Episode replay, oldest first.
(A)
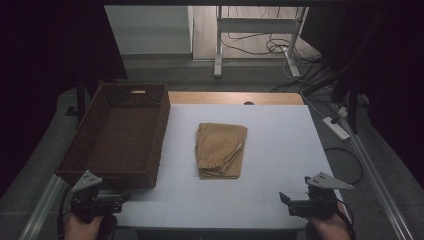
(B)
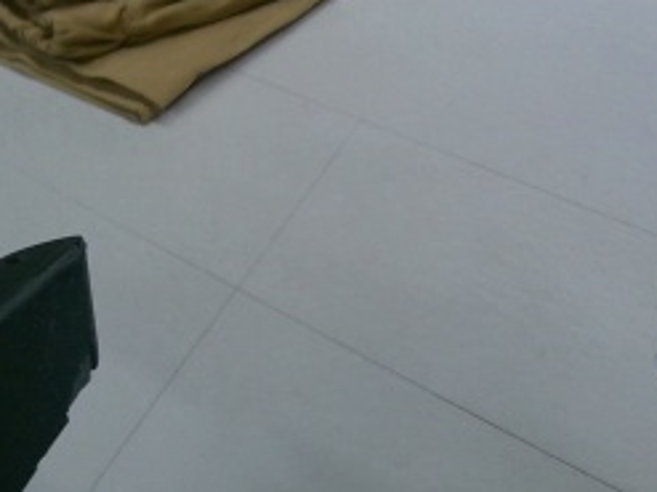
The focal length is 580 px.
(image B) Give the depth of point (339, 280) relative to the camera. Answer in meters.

About 0.207 metres

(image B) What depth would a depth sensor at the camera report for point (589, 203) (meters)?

About 0.223 metres

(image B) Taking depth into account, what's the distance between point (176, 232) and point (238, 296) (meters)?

About 0.037 metres

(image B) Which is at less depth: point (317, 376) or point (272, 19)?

Point (317, 376)

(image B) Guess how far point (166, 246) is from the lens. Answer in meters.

About 0.215 metres

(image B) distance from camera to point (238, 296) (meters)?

About 0.204 metres

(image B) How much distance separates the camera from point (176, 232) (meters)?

About 0.218 metres

